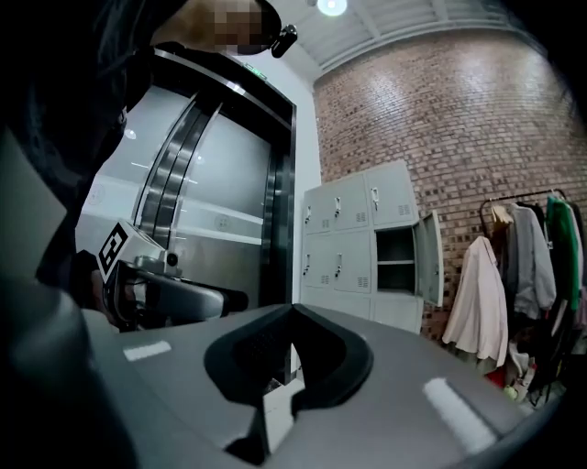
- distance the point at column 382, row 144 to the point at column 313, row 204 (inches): 46.7
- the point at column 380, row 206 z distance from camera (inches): 33.8
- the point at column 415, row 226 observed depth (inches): 26.4
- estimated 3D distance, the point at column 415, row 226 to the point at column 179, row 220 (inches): 58.9
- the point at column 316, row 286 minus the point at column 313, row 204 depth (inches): -8.4
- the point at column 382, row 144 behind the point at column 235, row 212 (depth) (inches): 9.7
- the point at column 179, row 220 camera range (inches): 30.2
